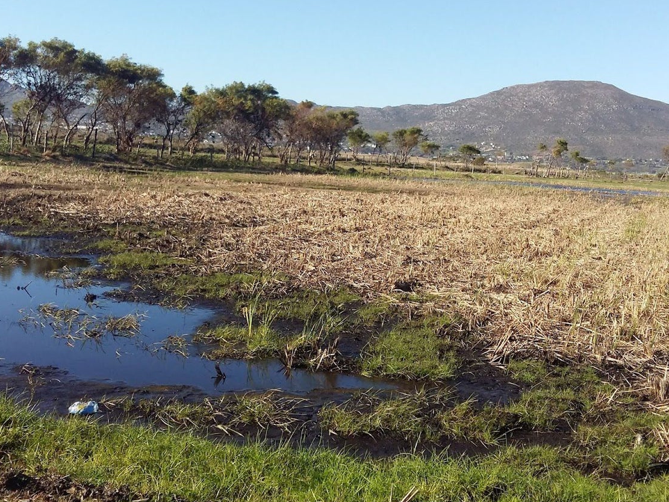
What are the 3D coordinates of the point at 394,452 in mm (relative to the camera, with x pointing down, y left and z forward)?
(2201, -649, 6670)

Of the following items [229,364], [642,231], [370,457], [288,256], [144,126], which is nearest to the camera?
[370,457]

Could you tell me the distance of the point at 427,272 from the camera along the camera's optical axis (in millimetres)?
14417

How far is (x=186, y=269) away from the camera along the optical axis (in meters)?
14.9

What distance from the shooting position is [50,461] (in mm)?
5330

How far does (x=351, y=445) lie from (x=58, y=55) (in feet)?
195

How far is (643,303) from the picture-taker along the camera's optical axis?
1079 cm

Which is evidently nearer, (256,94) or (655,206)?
(655,206)

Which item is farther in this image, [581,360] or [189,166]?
[189,166]

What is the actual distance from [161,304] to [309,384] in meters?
4.90

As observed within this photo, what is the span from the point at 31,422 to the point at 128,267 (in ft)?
30.2

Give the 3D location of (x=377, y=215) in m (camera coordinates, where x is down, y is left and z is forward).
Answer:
(-1.42, -1.75, 24.98)

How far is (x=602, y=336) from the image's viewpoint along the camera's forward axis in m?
9.91

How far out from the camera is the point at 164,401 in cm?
762

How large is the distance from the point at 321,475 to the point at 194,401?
274cm

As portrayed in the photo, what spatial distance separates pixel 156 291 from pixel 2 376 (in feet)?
16.6

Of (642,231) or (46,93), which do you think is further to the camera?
(46,93)

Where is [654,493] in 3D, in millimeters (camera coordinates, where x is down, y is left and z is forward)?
(2155, -2848, 5421)

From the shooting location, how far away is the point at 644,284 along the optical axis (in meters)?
12.6

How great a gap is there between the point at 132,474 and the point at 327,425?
8.54ft

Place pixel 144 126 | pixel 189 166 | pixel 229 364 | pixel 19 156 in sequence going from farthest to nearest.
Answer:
pixel 144 126, pixel 189 166, pixel 19 156, pixel 229 364

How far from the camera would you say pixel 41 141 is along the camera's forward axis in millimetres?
68044

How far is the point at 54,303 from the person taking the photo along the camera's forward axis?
1215 cm
